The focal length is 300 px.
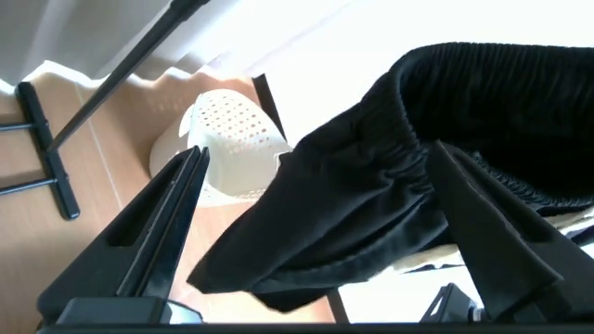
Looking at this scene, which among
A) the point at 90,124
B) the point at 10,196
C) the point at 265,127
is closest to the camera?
the point at 10,196

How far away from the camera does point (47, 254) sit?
31.05 inches

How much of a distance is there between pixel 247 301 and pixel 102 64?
1.003 m

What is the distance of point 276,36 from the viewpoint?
47.38 inches

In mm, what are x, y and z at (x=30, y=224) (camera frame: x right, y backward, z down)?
(-705, -777, 161)

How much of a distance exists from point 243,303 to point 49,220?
2.440 feet

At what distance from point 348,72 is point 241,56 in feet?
1.535

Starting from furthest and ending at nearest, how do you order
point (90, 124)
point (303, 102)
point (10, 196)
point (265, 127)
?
point (303, 102) → point (265, 127) → point (90, 124) → point (10, 196)

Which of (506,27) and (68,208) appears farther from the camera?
(506,27)

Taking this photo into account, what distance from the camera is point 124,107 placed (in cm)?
104.6

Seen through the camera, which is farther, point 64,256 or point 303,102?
point 303,102

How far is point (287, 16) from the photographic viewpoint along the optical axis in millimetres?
1057

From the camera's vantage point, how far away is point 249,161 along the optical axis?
123.2cm

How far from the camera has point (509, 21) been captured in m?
1.010

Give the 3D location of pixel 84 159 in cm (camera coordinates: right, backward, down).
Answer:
(-65.4, -91.1, -1.4)

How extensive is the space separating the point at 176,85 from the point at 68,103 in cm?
40.9

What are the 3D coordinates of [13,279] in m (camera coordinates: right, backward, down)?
(-0.705, -0.732, 0.287)

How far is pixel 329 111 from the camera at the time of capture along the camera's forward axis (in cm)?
142.3

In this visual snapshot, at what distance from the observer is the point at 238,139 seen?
1.247 metres

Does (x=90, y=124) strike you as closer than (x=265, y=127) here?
Yes

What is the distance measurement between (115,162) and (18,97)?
294 millimetres

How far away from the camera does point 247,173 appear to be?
3.977 feet

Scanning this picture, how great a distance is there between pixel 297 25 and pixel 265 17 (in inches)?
7.07
